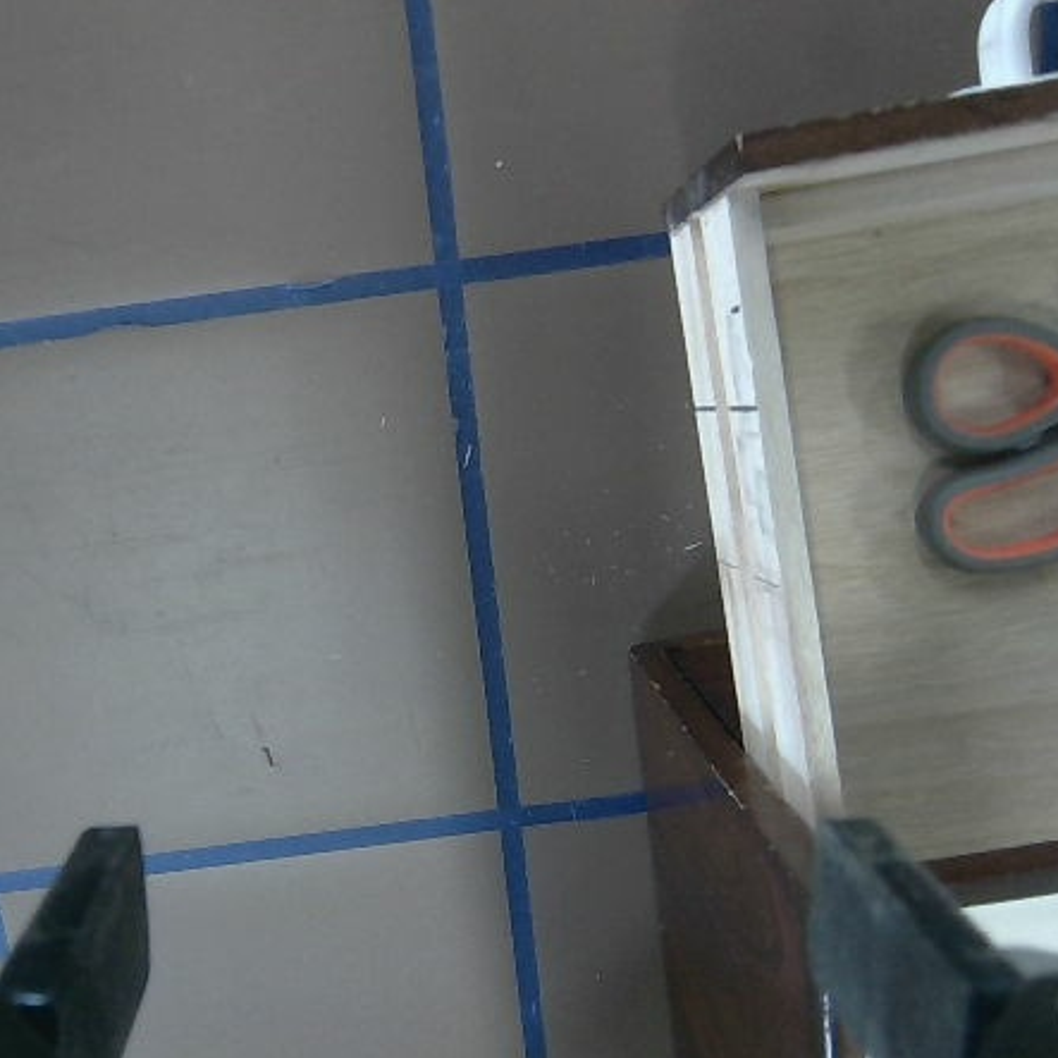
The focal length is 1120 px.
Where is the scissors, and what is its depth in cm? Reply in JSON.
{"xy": [1025, 397], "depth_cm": 33.6}
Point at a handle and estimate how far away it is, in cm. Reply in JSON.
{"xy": [1018, 512], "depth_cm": 34.0}
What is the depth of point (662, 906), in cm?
48.3
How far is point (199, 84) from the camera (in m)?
0.421
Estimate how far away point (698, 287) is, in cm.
32.2
